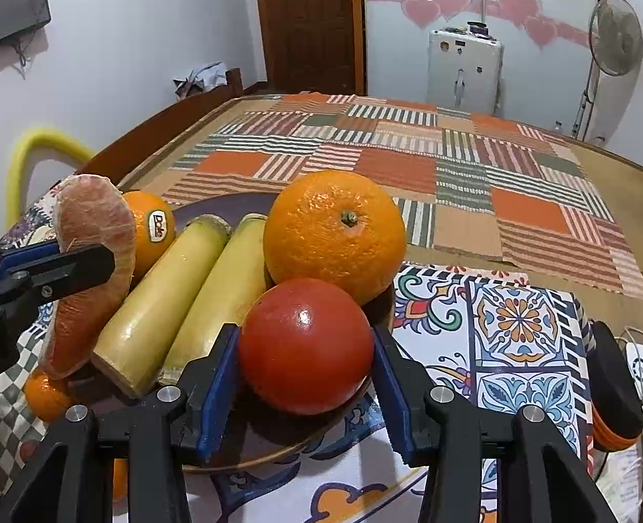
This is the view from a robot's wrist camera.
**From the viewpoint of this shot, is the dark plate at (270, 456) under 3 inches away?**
no

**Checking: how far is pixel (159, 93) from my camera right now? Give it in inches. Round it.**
57

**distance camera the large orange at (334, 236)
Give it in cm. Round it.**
13

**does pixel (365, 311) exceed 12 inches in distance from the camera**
no

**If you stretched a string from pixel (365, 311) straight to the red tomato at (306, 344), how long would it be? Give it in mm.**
65

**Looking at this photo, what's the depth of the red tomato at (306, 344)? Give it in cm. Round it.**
9

